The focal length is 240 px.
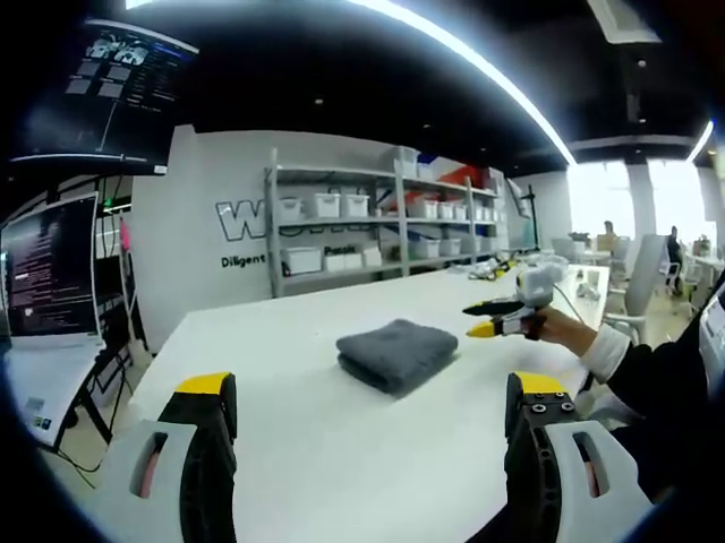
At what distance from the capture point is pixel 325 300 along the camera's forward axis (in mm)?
1060

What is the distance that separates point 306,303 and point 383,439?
81.8 centimetres

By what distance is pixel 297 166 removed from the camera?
90.32 inches

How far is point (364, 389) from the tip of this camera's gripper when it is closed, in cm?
28.6

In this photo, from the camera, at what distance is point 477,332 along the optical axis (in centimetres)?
35.7

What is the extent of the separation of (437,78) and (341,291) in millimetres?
2626

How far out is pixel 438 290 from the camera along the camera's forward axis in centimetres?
110.1

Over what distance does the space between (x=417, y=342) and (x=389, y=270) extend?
3.120 m

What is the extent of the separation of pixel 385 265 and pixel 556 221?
15.068 feet

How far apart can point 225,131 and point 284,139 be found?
2.750 feet

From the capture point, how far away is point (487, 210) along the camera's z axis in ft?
13.849

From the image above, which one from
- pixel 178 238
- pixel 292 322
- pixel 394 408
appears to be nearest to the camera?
pixel 394 408

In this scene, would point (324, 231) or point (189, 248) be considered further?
point (324, 231)

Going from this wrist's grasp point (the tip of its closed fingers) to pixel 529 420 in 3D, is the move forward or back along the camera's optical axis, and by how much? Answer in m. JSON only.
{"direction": "back", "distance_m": 0.068}

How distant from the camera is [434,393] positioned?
0.337 m

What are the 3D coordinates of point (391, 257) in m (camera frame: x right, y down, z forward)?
(0.372, -0.204, 3.624)

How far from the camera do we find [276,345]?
570 millimetres

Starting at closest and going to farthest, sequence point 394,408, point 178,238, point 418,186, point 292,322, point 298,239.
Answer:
point 394,408, point 292,322, point 178,238, point 298,239, point 418,186

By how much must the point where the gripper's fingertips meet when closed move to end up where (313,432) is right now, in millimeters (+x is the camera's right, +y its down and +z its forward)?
(-69, 166, 138)

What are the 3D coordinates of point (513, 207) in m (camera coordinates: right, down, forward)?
(3.577, -1.540, 4.918)

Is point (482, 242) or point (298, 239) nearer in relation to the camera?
point (298, 239)

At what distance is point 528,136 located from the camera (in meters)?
3.165

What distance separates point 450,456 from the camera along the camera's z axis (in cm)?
20.0

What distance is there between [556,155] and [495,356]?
19.289 feet

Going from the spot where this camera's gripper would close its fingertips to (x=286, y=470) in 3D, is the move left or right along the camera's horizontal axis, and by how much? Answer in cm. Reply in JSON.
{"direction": "left", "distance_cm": 8.9}

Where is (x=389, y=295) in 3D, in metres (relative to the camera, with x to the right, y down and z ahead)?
(0.100, 0.112, 1.072)
